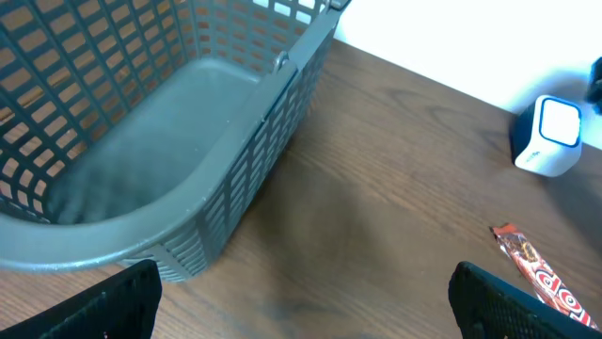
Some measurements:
The true length of the scanner, not its pixel size, is 14 cm.
The range from the camera to the orange candy bar is 44 cm.
Measured point to point, the orange candy bar at pixel (540,273) and the scanner at pixel (551,137) are 24 cm apart.
